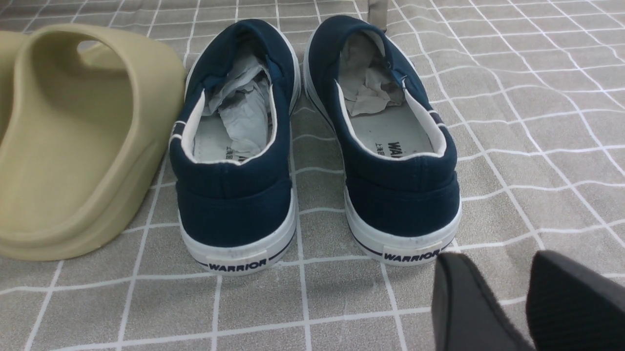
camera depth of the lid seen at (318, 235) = Lid not found
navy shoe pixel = (390, 146)
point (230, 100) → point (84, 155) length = 0.119 meters
